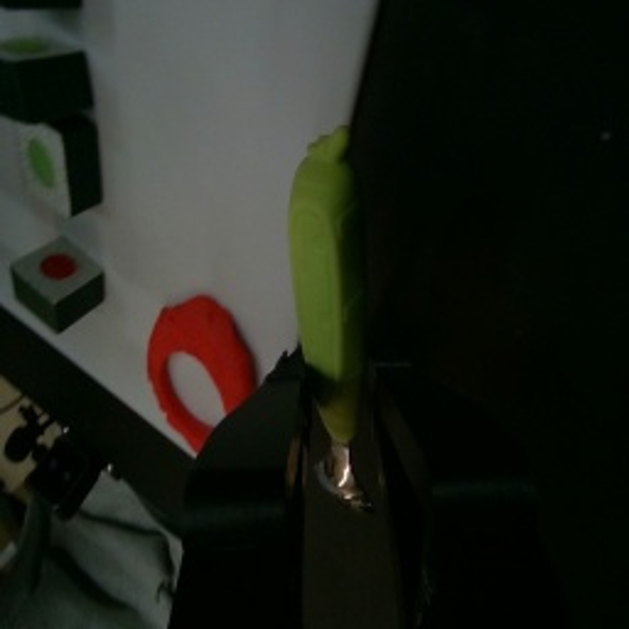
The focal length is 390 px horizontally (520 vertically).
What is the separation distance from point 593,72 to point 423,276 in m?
0.069

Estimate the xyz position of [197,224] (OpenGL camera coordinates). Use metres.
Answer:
(-0.060, 0.033, -0.195)

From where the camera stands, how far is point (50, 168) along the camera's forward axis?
0.195m

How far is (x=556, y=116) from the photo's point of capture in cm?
11.4

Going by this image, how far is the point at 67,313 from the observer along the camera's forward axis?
0.764ft

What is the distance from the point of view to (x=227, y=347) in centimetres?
21.2

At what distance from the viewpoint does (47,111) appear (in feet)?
0.580

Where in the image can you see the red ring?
[197,369]

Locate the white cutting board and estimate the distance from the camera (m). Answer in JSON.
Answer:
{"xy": [210, 148], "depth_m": 0.175}

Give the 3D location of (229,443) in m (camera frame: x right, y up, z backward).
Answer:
(-0.018, -0.021, -0.082)

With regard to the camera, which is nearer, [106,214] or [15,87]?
[15,87]

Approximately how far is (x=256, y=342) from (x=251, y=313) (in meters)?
0.014

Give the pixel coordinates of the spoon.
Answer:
[328,259]

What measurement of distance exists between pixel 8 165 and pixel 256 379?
0.192 meters

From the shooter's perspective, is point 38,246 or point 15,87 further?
point 38,246

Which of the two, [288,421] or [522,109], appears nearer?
[288,421]

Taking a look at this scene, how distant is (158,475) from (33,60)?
248 mm

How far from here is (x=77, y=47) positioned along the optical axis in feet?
0.607

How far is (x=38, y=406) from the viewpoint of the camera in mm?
391

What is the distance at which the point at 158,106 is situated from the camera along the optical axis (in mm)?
179
